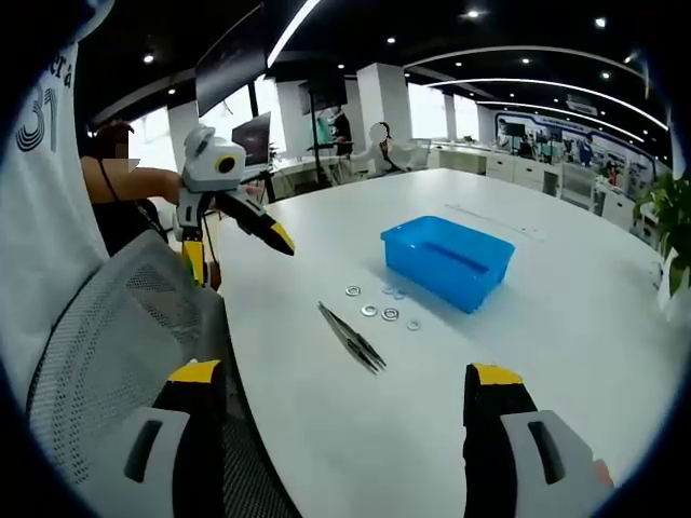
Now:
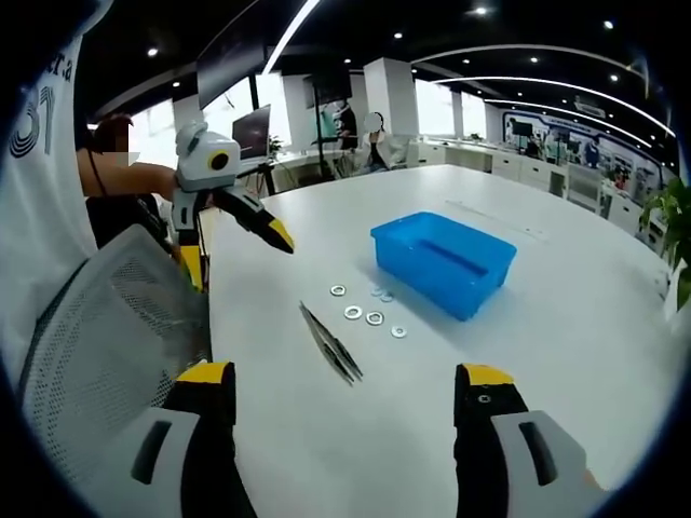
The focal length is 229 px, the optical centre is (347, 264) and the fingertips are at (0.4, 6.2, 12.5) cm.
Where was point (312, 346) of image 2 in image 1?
[334, 342]
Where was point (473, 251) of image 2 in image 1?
[474, 251]
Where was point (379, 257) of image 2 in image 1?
[388, 258]
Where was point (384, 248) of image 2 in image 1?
[393, 250]
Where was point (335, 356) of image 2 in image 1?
[358, 349]
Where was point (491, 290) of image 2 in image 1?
[492, 286]
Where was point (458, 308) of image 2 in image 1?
[464, 302]
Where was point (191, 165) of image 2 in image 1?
[199, 167]
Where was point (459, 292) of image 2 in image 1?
[464, 289]
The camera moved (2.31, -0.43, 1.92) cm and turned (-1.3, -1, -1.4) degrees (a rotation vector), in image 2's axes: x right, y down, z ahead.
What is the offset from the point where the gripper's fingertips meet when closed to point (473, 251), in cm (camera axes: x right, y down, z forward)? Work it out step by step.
In image 1: (474, 251)
Lens distortion: too large to triangulate
Depth by eye ≈ 29.3 cm
Right of the camera ≈ 18.1 cm
Down from the camera ≈ -1.8 cm
From the fingertips = (right, down, depth) − fingertips = (18.1, -1.8, 29.3) − (0.4, 6.2, 12.5) = (17.7, -8.0, 16.8) cm
Between the fingers? no
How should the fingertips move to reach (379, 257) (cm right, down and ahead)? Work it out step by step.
In image 1: (388, 258)
Lens distortion: too large to triangulate
Depth by eye ≈ 31.4 cm
Right of the camera = (x − centre x) × depth ÷ focal length = (379 − 347) × 31.4 ÷ 229 = 4.4 cm
Down from the camera = (y − centre y) × depth ÷ focal length = (257 − 264) × 31.4 ÷ 229 = -1.0 cm
From the fingertips = (right, down, depth) − fingertips = (4.4, -1.0, 31.4) − (0.4, 6.2, 12.5) = (4.0, -7.2, 18.9) cm
Between the fingers? no
